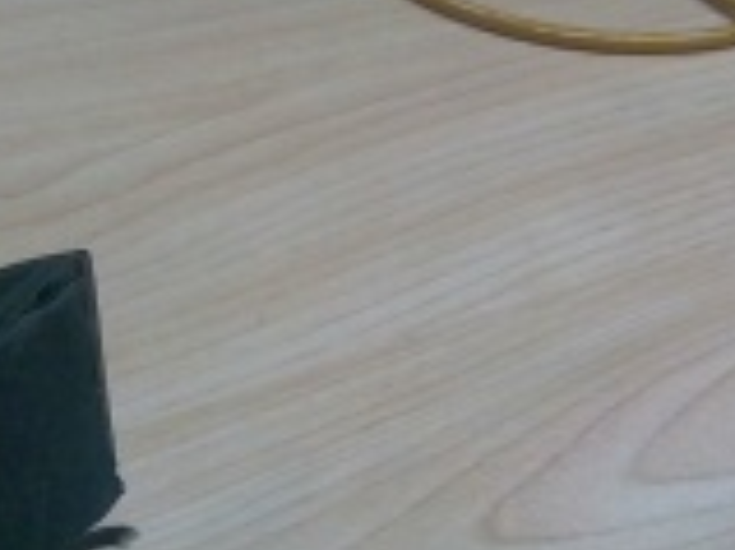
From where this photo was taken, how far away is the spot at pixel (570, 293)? 20.0 centimetres
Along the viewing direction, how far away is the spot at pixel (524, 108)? 24.9 centimetres
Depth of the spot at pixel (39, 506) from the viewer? 8.3 centimetres
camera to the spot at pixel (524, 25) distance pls 27.1 centimetres
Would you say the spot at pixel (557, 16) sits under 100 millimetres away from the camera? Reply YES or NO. NO
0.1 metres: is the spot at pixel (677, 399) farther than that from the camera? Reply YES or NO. YES
